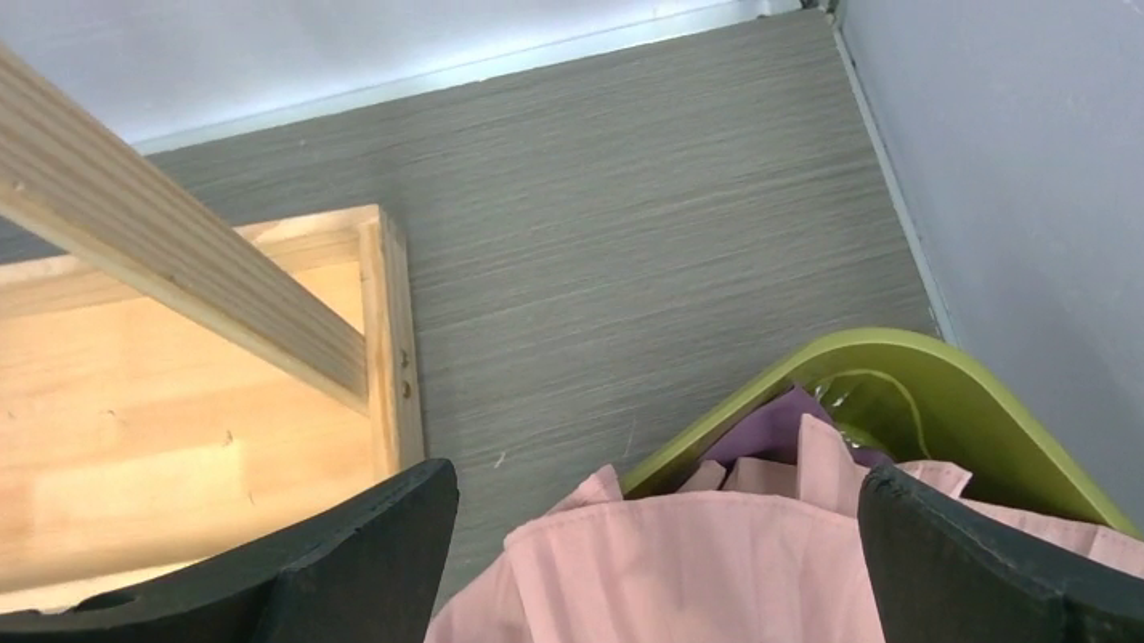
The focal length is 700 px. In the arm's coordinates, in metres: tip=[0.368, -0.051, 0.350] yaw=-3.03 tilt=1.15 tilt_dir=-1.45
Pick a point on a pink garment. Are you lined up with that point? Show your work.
Pink garment: pixel (698, 626)
Where the gripper would land if lowered straight down: (664, 532)
Gap right in the image ≈ 0.013 m
Gap up in the image ≈ -0.036 m
Image right, in the arm's axes = (cos(yaw), sin(yaw)) = (cos(-3.03), sin(-3.03)) = (-0.994, -0.111)
Image up, in the arm's axes = (-sin(yaw), cos(yaw)) = (0.111, -0.994)
Move = gap right × image right + gap up × image up = 0.013 × (-0.994, -0.111) + (-0.036) × (0.111, -0.994) = (-0.017, 0.034) m
Goal = tip + move = (0.368, -0.051) + (-0.017, 0.034) = (0.351, -0.017) m
Distance to move = √((-0.017)² + 0.034²) = 0.038 m
Lined up (within 0.02 m)? 0.038 ≥ 0.02, so no
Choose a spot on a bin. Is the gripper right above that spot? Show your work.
Bin: pixel (908, 377)
Where the gripper would land if lowered straight down: (664, 532)
Gap right in the image ≈ 0.125 m
Gap up in the image ≈ 0.083 m
Image right, in the arm's axes = (cos(yaw), sin(yaw)) = (cos(-3.03), sin(-3.03)) = (-0.994, -0.111)
Image up, in the arm's axes = (-sin(yaw), cos(yaw)) = (0.111, -0.994)
Move = gap right × image right + gap up × image up = 0.125 × (-0.994, -0.111) + 0.083 × (0.111, -0.994) = (-0.115, -0.096) m
Goal = tip + move = (0.368, -0.051) + (-0.115, -0.096) = (0.253, -0.147) m
Distance to move = √((-0.115)² + (-0.096)²) = 0.150 m
Lined up (within 0.02 m)? 0.150 ≥ 0.02, so no
